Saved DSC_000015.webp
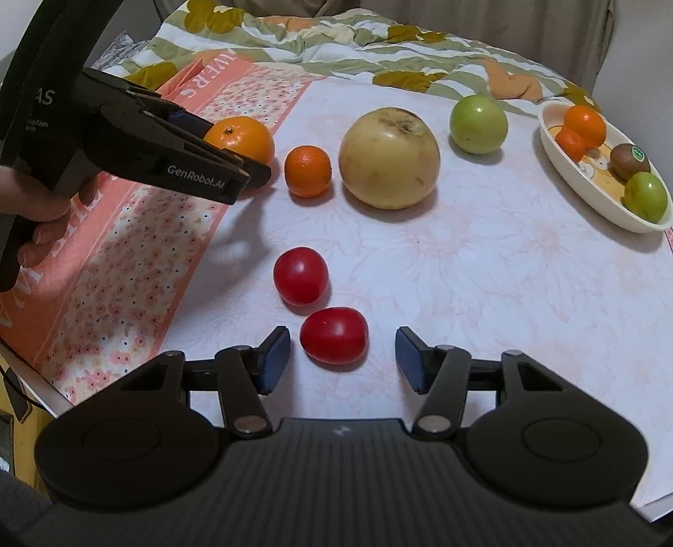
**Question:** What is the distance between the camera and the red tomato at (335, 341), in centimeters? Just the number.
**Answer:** 14.9

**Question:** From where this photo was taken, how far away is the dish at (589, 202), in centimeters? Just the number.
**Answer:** 21.3

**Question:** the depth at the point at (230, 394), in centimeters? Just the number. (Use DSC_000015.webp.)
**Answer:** 7.0

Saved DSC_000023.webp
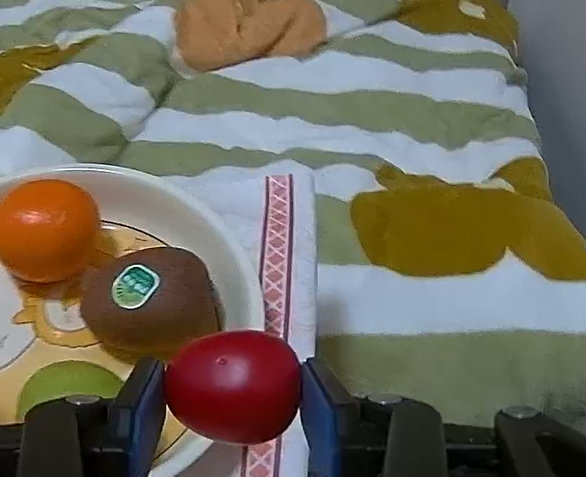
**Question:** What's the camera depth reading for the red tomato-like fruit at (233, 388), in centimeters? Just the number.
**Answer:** 13.3

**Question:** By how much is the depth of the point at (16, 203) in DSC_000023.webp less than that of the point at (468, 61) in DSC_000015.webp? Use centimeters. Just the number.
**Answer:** 43.9

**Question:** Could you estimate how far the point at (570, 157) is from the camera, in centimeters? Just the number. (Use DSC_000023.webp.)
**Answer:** 94.8

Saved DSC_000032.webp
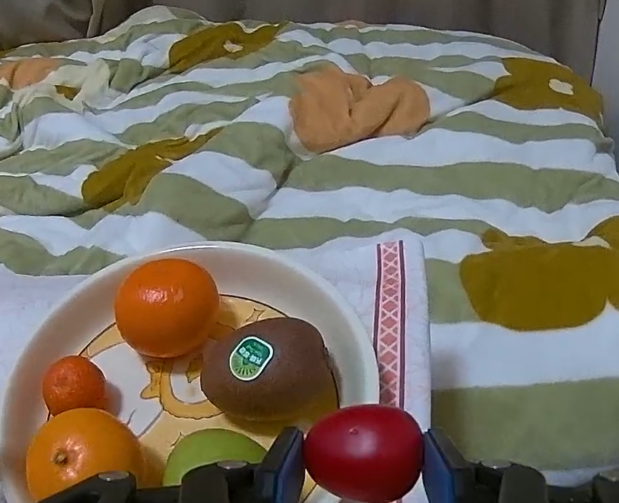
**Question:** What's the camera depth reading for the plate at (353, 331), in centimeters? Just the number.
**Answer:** 26.6

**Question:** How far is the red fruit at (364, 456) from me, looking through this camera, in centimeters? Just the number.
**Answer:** 12.7

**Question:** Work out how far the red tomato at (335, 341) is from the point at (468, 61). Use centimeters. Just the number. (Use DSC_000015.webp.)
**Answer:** 93.7

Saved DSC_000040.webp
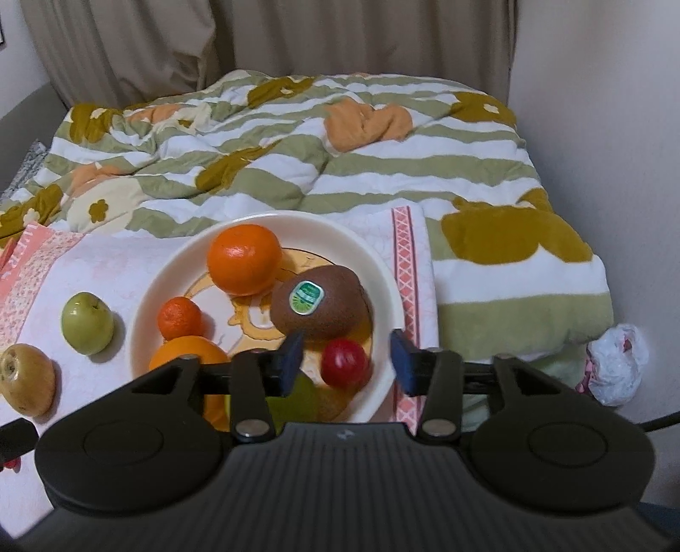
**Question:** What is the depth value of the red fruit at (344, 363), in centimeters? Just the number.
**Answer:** 17.0

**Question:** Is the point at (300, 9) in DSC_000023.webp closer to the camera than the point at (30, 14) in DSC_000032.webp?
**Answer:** Yes

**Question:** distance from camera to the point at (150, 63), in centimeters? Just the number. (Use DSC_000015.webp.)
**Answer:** 76.0

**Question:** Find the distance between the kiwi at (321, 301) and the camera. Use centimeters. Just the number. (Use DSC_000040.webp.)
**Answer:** 18.7

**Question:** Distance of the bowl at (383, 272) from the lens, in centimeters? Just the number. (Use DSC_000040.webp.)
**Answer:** 21.0

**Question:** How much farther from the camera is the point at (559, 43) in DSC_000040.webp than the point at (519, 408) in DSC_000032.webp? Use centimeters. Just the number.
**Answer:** 15.6

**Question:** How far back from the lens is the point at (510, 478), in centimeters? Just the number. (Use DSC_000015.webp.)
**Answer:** 3.7

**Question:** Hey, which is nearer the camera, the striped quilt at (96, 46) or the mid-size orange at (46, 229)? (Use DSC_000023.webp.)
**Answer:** mid-size orange

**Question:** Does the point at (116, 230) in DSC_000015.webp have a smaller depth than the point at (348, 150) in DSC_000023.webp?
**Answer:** Yes

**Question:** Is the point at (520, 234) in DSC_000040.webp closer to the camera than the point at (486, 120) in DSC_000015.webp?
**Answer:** No

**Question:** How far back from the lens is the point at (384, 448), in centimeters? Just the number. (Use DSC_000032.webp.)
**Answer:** 12.7

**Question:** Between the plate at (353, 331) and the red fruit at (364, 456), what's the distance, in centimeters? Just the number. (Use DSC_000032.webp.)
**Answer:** 13.9

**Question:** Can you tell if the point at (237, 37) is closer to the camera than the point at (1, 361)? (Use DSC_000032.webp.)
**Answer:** No

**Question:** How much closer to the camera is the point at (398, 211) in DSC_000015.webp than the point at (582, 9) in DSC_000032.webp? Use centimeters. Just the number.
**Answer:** 81.7

